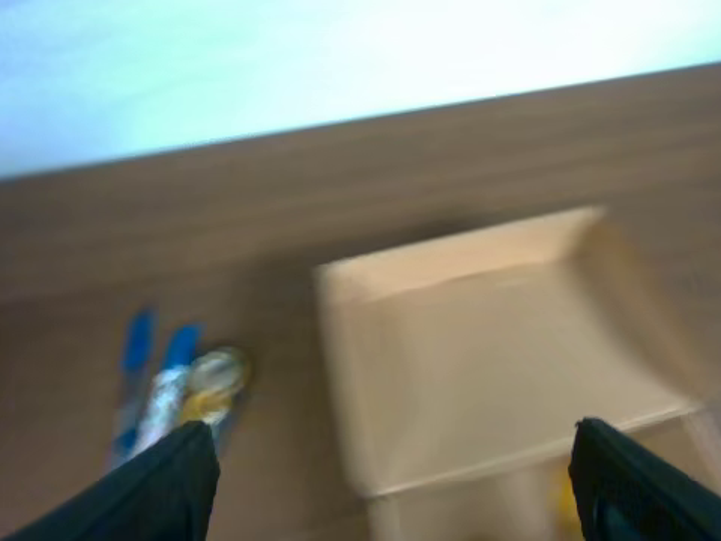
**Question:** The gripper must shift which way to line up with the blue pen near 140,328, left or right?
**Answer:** Left.

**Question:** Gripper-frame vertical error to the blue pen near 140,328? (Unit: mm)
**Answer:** 155 mm down.

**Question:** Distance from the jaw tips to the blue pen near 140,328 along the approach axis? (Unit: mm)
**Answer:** 282 mm.

